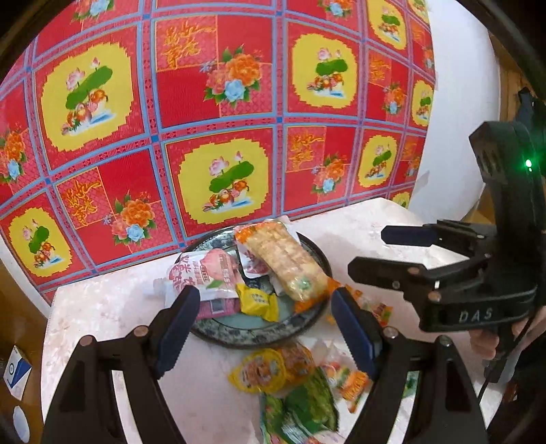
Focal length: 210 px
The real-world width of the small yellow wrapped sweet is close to 24 mm.
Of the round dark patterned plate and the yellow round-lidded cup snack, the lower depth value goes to the yellow round-lidded cup snack.
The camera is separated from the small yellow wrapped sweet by 174 mm.
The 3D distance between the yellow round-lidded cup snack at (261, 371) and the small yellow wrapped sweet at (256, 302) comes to 60 mm.
